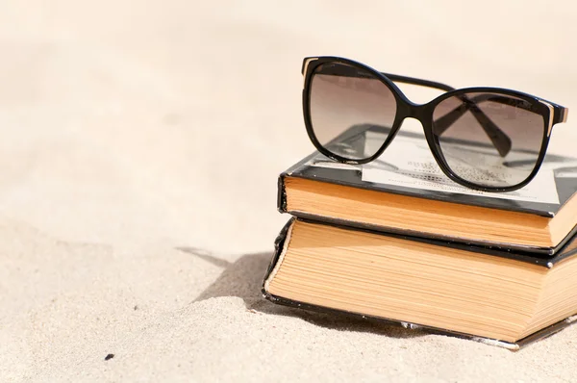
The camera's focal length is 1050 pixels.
camera to the dark sunglass lens at (489, 138) distance pls
Measure in inches. Number only. Answer: 22.3
Find the depth of the black sunglasses frame. Measure in inches. Number only. Answer: 21.3
What depth does the camera see the book spine at (276, 254) at in inches? Number only. Answer: 20.7
Estimate the distance between the camera and the point at (408, 202). Measure in inches. Number only. Answer: 19.5
Please report the distance between the lens and the point at (386, 113). Measure in inches. Number only. Answer: 22.2
How far is the sunglasses from me, looking through this camera in inches? Number only. Answer: 21.7
